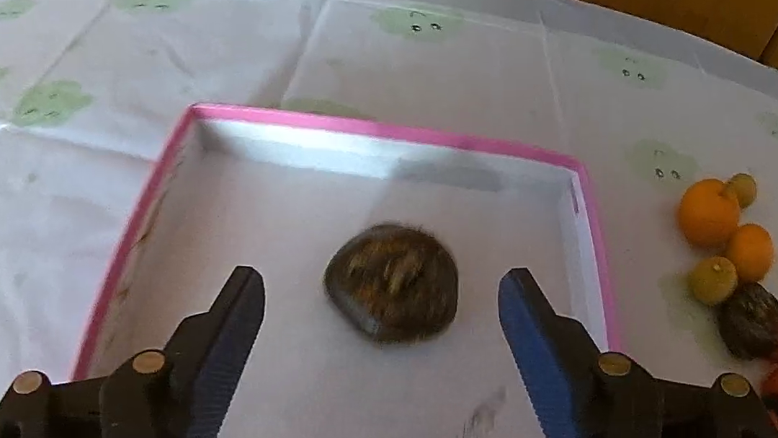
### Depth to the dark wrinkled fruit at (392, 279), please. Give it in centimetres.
It's about 15.0 centimetres away.

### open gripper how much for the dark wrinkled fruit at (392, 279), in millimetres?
Around 48 millimetres, I'd say.

